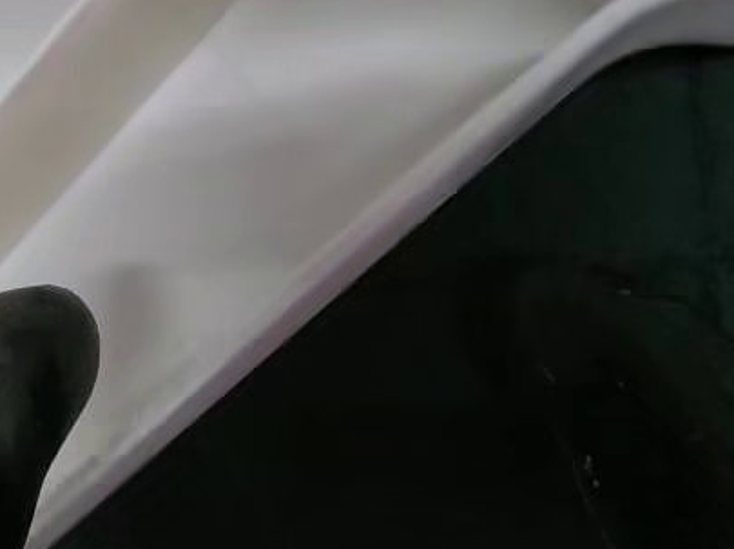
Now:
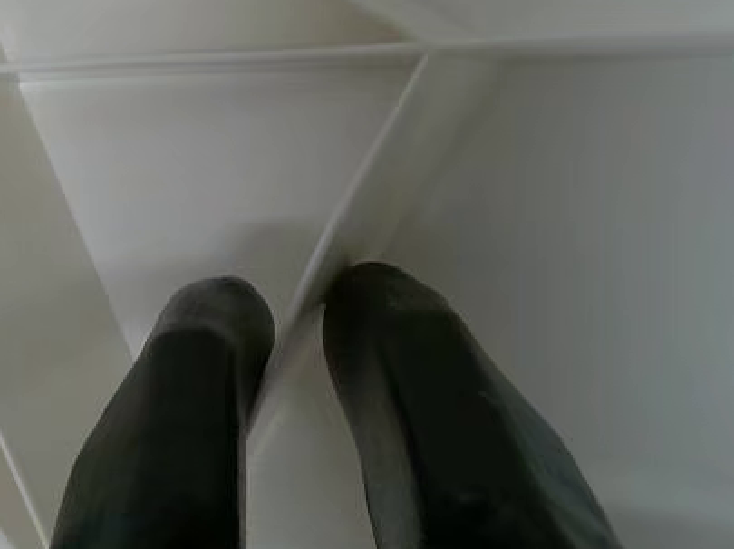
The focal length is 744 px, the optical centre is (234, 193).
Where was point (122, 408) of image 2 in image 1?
on the gripper
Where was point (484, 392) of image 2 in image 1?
on the gripper
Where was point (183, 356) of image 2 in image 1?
on the gripper
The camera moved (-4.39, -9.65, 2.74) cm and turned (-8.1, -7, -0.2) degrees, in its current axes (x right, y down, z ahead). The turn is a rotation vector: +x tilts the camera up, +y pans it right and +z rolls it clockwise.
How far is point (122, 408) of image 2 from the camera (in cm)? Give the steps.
In image 1: it moves with the camera, so can't triangulate
Estimated depth ≈ 7.1 cm
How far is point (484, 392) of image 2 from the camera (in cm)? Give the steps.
In image 1: it moves with the camera, so can't triangulate
Estimated depth ≈ 6.8 cm
